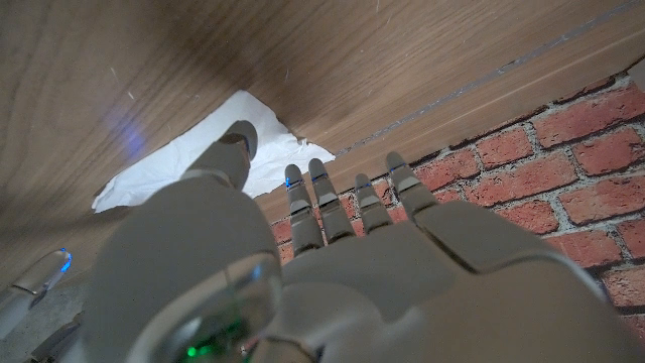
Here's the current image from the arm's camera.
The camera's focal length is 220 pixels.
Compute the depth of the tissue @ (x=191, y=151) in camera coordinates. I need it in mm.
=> 203
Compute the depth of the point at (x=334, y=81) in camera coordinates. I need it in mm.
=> 180
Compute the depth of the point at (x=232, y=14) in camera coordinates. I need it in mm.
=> 111
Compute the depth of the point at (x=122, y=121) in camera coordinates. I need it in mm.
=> 150
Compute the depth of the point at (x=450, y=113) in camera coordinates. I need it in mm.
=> 323
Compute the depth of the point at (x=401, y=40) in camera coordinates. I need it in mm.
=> 162
